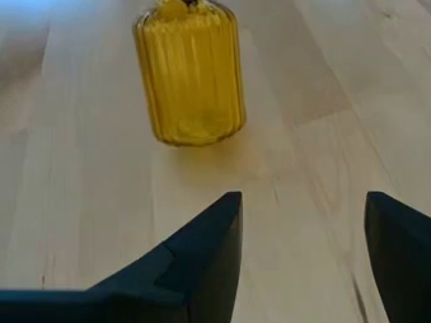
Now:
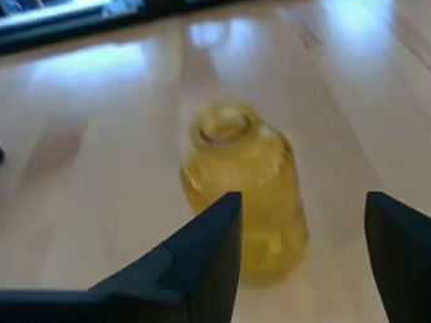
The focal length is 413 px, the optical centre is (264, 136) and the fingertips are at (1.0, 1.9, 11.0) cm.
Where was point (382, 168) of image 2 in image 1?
[333, 59]
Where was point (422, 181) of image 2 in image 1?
[369, 69]
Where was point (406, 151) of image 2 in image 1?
[356, 43]
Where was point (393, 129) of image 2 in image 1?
[346, 23]
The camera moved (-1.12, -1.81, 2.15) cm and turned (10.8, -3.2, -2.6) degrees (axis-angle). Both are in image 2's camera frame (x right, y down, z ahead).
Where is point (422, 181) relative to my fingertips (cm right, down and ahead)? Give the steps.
In image 1: (369, 69)
Lens distortion: small
With the camera's turn undone = (369, 69) rotated by (-10.8, 3.2, 2.6) degrees = (394, 152)
Parallax in y = 152 − 181 = -29 px
Pixels from centre = 152 − 136 = 16 px
Depth = (focal length × move down − pixels from centre × move ahead) ÷ parallax = (413 × (-1.81) − 16 × 2.15) ÷ (-29) = (-747.53 − 34.4) ÷ (-29) = -781.93 ÷ (-29) = 27.0 cm
Right of the camera = (x − centre x) × depth ÷ focal length = (422 − 264) × 27.0 ÷ 413 = 10.3 cm
Down from the camera = (y − centre y) × depth ÷ focal length = (181 − 136) × 27.0 ÷ 413 = 2.9 cm
Offset = (right, down, depth) − fingertips = (10.3, 2.9, 27.0) − (1.0, 1.9, 11.0) = (9.3, 1.0, 16.0) cm
Between the fingers? no
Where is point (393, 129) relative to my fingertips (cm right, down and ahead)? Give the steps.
In image 1: (346, 23)
Lens distortion: small
With the camera's turn undone = (346, 23) rotated by (-10.8, 3.2, 2.6) degrees = (371, 107)
Parallax in x = 371 − 393 = -22 px
Pixels from centre = 371 − 264 = 107 px
Depth = (focal length × move right − pixels from centre × move ahead) ÷ parallax = (413 × (-1.12) − 107 × 2.15) ÷ (-22) = (-462.56 − 230.05) ÷ (-22) = -692.61 ÷ (-22) = 31.5 cm
Right of the camera = (x − centre x) × depth ÷ focal length = (393 − 264) × 31.5 ÷ 413 = 9.8 cm
Down from the camera = (y − centre y) × depth ÷ focal length = (129 − 136) × 31.5 ÷ 413 = -0.5 cm
Offset = (right, down, depth) − fingertips = (9.8, -0.5, 31.5) − (1.0, 1.9, 11.0) = (8.8, -2.4, 20.5) cm
Between the fingers? no
